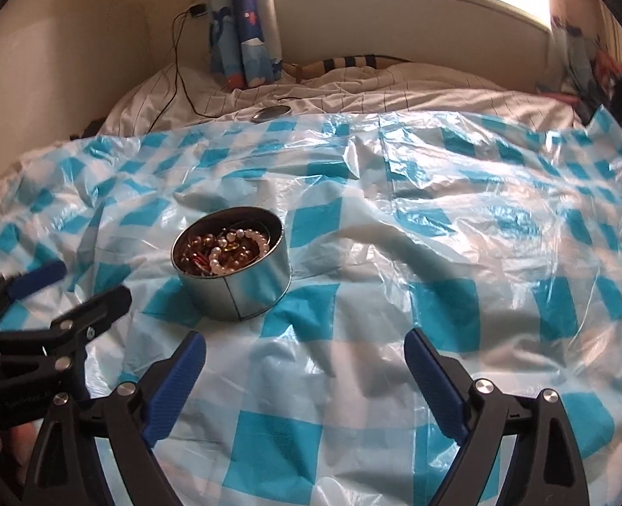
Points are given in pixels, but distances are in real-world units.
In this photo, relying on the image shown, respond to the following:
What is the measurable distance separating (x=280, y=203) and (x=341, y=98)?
0.476m

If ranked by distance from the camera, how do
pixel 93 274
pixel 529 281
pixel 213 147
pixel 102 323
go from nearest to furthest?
pixel 102 323 < pixel 529 281 < pixel 93 274 < pixel 213 147

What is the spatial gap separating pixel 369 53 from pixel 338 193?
853mm

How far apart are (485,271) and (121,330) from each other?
1.055 ft

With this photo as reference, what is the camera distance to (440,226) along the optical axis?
9.20 inches

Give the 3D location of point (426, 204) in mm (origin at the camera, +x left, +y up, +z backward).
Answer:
(-129, 55, -272)

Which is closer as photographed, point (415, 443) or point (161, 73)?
point (415, 443)

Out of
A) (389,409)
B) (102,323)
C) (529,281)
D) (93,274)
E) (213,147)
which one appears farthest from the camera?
(213,147)

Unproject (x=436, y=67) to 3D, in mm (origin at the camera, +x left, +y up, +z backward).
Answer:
(-450, 664, -687)

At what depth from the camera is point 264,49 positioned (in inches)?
26.45

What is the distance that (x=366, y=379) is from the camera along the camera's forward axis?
15.0 cm

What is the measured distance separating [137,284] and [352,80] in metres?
0.806

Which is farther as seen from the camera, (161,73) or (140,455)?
(161,73)

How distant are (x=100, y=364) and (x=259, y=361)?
0.510 feet

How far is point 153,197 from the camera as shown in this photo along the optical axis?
317 mm

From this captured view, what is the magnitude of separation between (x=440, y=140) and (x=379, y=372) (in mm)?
388

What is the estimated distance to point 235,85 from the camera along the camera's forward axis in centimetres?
71.2

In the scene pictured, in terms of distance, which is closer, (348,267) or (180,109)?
(348,267)

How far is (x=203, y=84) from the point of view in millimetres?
690

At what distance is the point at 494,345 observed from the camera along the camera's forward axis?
151 mm

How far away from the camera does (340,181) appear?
1.088 ft

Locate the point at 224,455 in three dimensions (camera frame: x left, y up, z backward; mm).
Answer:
(54, -127, -123)

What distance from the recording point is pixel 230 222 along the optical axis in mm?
252
